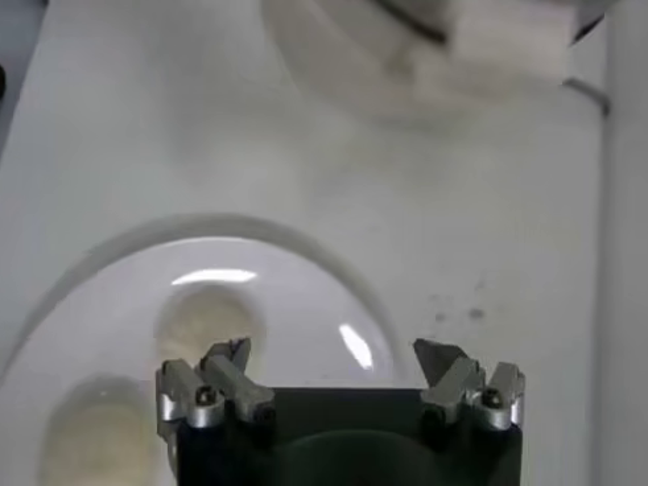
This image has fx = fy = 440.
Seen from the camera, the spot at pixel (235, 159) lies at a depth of 0.392 metres.
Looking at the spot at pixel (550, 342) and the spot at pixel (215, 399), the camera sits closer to the spot at pixel (215, 399).
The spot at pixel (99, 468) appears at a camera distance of 0.320 metres.
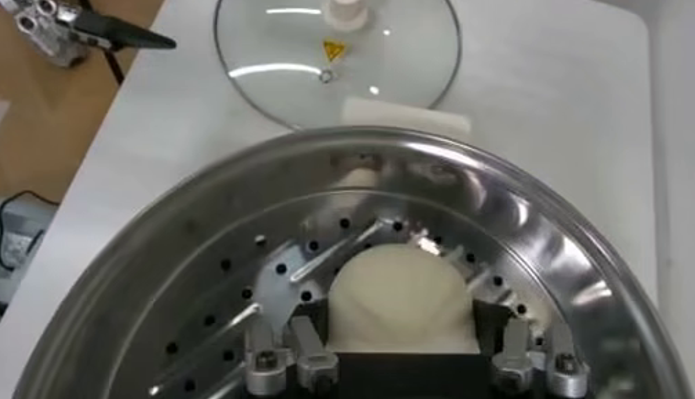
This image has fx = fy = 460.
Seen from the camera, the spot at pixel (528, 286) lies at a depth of 0.275 metres.
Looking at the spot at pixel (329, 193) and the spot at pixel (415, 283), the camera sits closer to the spot at pixel (415, 283).
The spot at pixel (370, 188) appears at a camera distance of 0.287 metres.
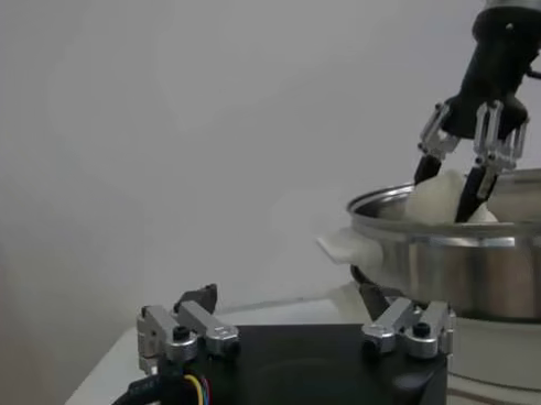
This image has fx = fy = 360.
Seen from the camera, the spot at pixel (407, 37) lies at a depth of 0.650 metres.
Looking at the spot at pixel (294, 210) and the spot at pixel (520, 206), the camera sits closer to the spot at pixel (520, 206).
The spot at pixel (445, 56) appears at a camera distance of 0.655 metres.
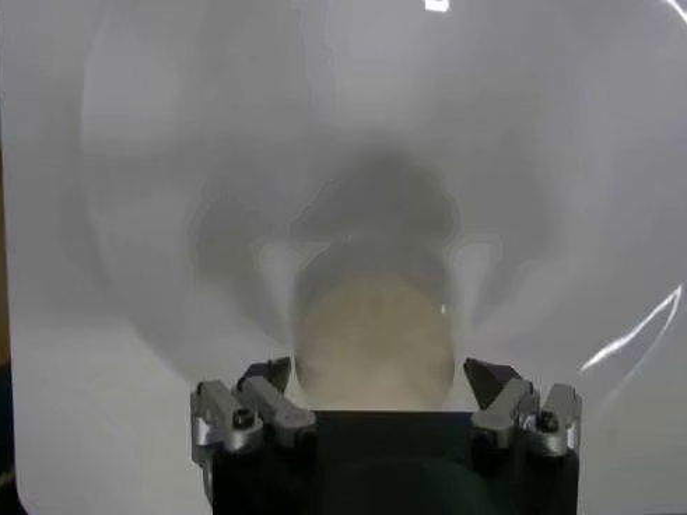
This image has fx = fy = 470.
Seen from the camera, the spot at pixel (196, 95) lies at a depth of 0.230 metres.
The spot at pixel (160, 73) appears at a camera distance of 0.223 metres.
